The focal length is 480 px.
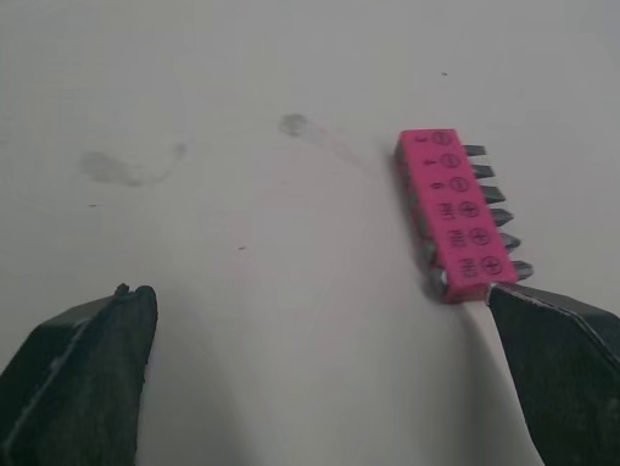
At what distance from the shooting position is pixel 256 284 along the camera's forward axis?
0.11m

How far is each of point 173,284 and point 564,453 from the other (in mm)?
80

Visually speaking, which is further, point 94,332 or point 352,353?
point 352,353

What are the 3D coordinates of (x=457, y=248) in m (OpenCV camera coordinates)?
(0.034, 0.004, 0.113)

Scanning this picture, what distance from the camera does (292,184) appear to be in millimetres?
128

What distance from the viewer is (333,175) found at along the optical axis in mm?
132

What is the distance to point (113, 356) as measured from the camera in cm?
7.3

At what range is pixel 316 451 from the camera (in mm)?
90

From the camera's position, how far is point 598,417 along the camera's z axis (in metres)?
0.07

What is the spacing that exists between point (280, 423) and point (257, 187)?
60 mm

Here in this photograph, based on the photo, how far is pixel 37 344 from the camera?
0.207ft

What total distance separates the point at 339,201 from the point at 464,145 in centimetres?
4.2

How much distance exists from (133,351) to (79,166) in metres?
0.06

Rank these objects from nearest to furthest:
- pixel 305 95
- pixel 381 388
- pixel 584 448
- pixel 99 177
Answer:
pixel 584 448
pixel 381 388
pixel 99 177
pixel 305 95

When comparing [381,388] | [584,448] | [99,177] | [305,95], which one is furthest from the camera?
[305,95]

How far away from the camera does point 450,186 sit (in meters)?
0.12

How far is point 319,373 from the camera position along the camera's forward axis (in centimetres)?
9.9

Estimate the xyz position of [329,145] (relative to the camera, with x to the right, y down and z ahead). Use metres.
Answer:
(0.006, -0.025, 0.138)

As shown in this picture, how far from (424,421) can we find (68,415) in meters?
0.07

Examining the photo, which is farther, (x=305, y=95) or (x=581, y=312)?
(x=305, y=95)

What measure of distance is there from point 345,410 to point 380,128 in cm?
8.4

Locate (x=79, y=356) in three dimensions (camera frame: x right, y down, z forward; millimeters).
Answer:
(-31, 17, 63)

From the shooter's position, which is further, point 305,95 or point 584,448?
point 305,95
